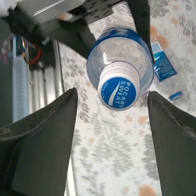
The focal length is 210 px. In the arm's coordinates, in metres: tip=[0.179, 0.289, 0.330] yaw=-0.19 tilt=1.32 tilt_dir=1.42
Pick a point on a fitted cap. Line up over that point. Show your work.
Fitted cap: pixel (119, 91)
Spot straight below the gripper: (112, 94)
Offset right in the picture ~ 0.006 m
Offset up in the picture ~ 0.000 m
Picture right, in the arm's axes = (cos(yaw), sin(yaw)) = (cos(-0.19), sin(-0.19)) = (0.982, -0.189)
Picture up, in the arm's axes = (-sin(yaw), cos(yaw)) = (0.189, 0.982)
Move = offset right * picture right + offset up * picture up = 0.006 * (0.982, -0.189) + 0.000 * (0.189, 0.982) = (0.006, -0.001) m
New position = tip + move = (0.179, 0.289) + (0.006, -0.001) = (0.185, 0.288) m
Distance to move = sqrt(0.006**2 + (-0.001)**2) = 0.006 m
Lined up already (within 0.02 m)? 0.006 < 0.02, so yes
